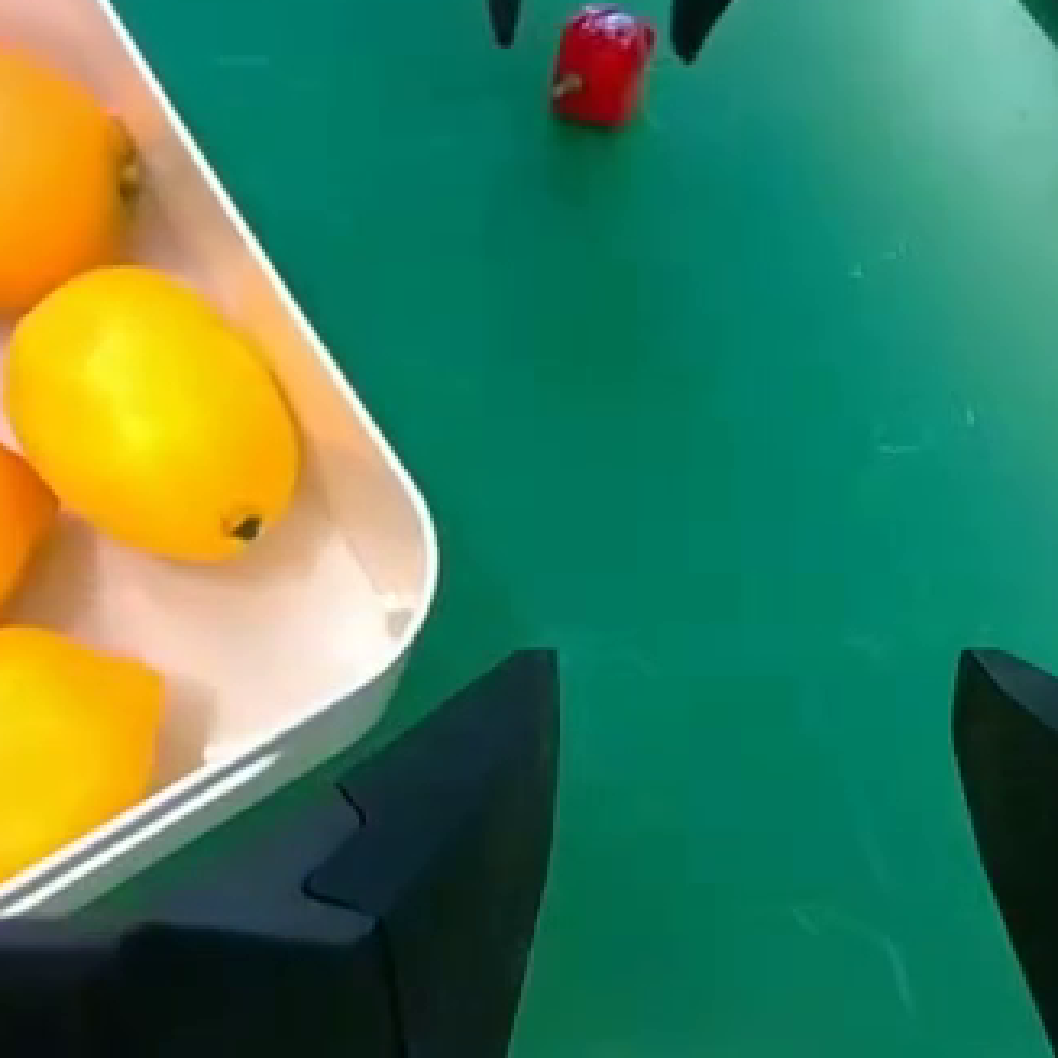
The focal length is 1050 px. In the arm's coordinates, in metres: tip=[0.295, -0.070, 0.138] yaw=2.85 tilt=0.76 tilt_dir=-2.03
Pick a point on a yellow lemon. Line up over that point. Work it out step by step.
Yellow lemon: at (147, 406)
Where the gripper would land: (634, 849)
Offset right in the image ~ -0.102 m
Offset up in the image ~ 0.074 m
Image right, in the arm's axes = (cos(yaw), sin(yaw)) = (cos(2.85), sin(2.85)) = (-0.958, 0.287)
Image up, in the arm's axes = (-sin(yaw), cos(yaw)) = (-0.287, -0.958)
Move = offset right * image right + offset up * image up = -0.102 * (-0.958, 0.287) + 0.074 * (-0.287, -0.958) = (0.076, -0.100) m
Target = tip + move = (0.295, -0.070) + (0.076, -0.100) = (0.371, -0.170) m
Distance to move = sqrt(0.076**2 + (-0.100)**2) = 0.126 m
Lined up before moving (within 0.02 m)? 0.126 >= 0.02, so no
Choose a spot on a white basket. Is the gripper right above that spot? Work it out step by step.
White basket: at (276, 632)
Where the gripper would land: (634, 849)
Offset right in the image ~ -0.084 m
Offset up in the image ~ 0.045 m
Image right, in the arm's axes = (cos(yaw), sin(yaw)) = (cos(2.85), sin(2.85)) = (-0.958, 0.287)
Image up, in the arm's axes = (-sin(yaw), cos(yaw)) = (-0.287, -0.958)
Move = offset right * image right + offset up * image up = -0.084 * (-0.958, 0.287) + 0.045 * (-0.287, -0.958) = (0.068, -0.067) m
Target = tip + move = (0.295, -0.070) + (0.068, -0.067) = (0.363, -0.137) m
Distance to move = sqrt(0.068**2 + (-0.067)**2) = 0.095 m
Lined up (within 0.02 m)? 0.095 >= 0.02, so no
